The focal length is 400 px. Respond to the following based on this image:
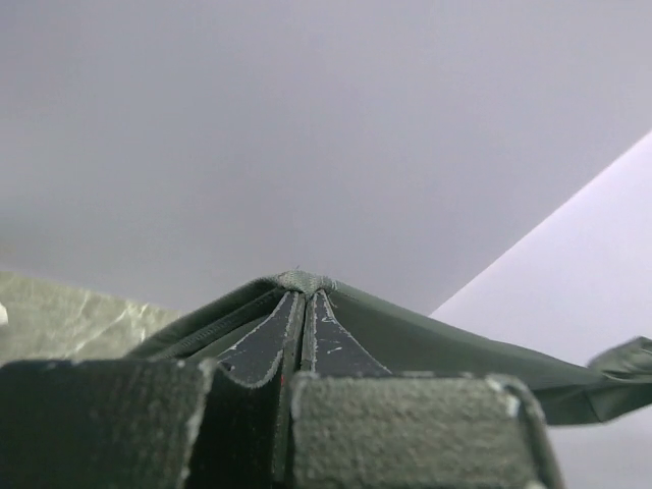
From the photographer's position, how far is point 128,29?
1.562 feet

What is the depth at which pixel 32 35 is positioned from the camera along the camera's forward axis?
455mm

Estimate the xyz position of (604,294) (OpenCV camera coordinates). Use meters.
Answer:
(0.568, 0.097, 0.799)

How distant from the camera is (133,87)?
0.521m

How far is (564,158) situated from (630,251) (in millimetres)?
225

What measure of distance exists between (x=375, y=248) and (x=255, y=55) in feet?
1.515

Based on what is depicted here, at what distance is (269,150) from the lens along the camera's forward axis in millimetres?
637

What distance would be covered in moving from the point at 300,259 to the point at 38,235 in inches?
17.76

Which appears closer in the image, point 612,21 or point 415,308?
point 612,21

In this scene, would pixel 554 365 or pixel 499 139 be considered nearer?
pixel 554 365

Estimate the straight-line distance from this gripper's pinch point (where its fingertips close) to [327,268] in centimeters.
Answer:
71.2

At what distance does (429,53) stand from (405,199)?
0.896ft

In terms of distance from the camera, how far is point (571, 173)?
86.5cm

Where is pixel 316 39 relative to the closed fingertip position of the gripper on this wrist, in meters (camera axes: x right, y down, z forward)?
(-0.005, -0.302, 0.393)

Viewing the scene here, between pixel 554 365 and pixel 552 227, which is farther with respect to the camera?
pixel 552 227

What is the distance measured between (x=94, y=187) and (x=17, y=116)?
0.423 ft

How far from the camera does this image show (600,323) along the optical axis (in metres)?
0.788

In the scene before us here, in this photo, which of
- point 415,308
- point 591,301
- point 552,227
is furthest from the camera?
point 415,308

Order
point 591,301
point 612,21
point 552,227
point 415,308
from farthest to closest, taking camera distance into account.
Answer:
1. point 415,308
2. point 552,227
3. point 591,301
4. point 612,21

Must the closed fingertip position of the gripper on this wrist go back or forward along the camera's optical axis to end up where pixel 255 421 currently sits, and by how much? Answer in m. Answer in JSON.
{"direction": "back", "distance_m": 0.099}

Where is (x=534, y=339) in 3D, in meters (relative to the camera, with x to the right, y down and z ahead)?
(0.464, 0.205, 0.875)

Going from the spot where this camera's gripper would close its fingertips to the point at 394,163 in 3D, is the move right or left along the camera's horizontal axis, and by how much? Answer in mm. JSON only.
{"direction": "right", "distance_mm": 133}

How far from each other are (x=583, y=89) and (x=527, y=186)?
211mm

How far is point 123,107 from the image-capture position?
1.751ft

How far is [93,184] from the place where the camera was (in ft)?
1.951

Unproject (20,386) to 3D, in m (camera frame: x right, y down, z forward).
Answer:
(-0.025, 0.012, 0.033)

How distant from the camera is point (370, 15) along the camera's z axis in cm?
54.1
